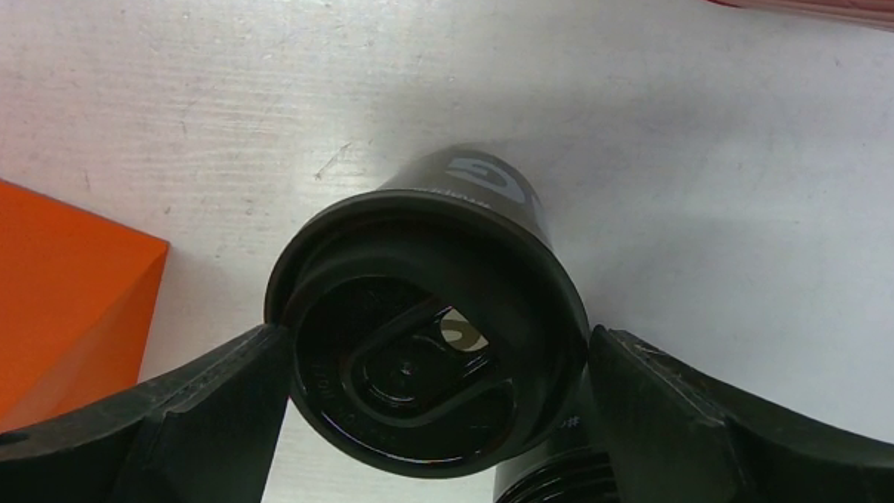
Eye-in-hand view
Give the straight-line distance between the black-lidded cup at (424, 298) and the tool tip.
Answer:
7 mm away.
